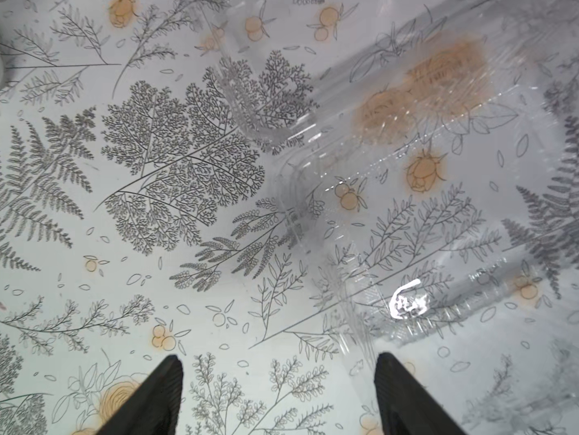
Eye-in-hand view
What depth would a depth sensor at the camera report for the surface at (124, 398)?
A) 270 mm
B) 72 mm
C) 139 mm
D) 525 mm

B

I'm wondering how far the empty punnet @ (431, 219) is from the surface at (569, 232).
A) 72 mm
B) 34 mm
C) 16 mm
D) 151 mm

A

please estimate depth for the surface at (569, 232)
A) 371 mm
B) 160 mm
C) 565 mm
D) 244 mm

B

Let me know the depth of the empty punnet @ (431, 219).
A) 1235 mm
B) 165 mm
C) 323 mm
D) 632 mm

B

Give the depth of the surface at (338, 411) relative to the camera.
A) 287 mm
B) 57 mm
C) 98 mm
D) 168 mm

D

